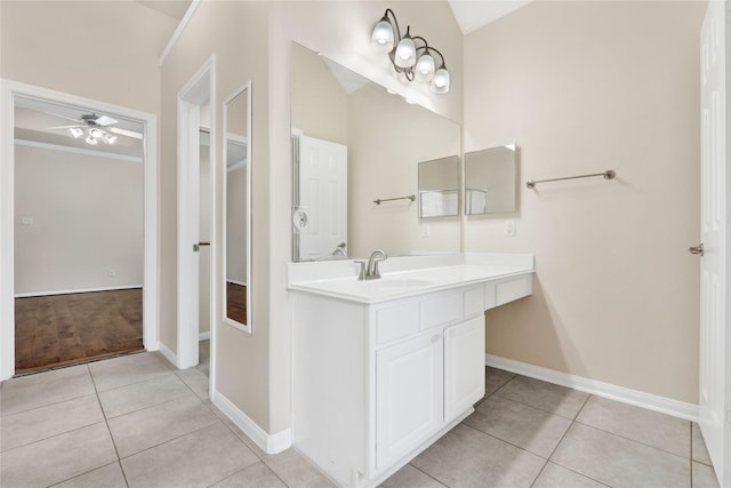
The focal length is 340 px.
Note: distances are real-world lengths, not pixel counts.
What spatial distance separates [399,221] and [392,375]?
3.68ft

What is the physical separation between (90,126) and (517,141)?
5177mm

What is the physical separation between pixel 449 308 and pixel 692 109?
170 cm

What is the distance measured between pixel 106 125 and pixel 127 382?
3.40 metres

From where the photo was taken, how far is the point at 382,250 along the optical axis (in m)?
2.02

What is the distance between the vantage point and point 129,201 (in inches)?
254

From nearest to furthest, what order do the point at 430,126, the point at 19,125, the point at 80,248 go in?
the point at 430,126
the point at 19,125
the point at 80,248

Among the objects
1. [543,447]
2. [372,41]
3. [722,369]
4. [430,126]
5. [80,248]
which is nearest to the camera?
[722,369]

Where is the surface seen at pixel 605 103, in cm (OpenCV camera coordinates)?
(147, -86, 205)

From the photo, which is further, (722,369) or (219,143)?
(219,143)

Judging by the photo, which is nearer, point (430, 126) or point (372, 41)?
point (372, 41)

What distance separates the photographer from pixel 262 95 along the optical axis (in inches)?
62.9

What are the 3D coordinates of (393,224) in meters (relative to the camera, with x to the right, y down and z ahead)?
(0.18, -0.12, 2.14)

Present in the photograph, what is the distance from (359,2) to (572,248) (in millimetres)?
1991

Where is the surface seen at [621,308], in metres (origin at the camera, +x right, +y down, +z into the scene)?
(1.54, 0.38, 2.01)

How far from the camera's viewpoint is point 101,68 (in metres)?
2.68

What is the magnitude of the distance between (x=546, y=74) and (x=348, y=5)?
1.41 m

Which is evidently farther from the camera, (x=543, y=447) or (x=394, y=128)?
(x=394, y=128)

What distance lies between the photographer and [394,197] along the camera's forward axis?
2184mm

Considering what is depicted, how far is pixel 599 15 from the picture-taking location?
2.07m

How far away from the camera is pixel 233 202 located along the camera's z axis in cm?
185

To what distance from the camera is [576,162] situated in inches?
84.9

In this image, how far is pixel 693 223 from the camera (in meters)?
1.77
